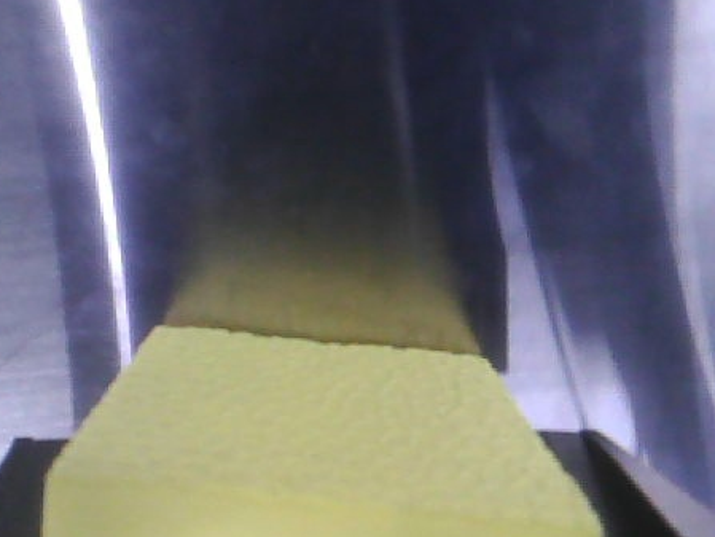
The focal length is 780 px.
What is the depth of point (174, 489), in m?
0.074
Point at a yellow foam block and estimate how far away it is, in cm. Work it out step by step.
Pixel: (277, 509)
Opposite edges: (46, 505), (586, 505)
Span in pixels = 586 − 46 = 540 px
Real span ≈ 5.2 cm
Depth = focal length × real span / span in pixels = 780 × 5.2 / 540 = 7.5 cm
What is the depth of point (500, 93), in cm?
12.5
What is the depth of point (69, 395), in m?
0.141
